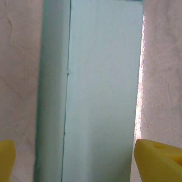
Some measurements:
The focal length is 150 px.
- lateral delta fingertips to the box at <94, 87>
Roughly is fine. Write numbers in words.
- One centimetre to the right
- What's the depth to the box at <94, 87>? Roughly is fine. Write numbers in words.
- Eight centimetres
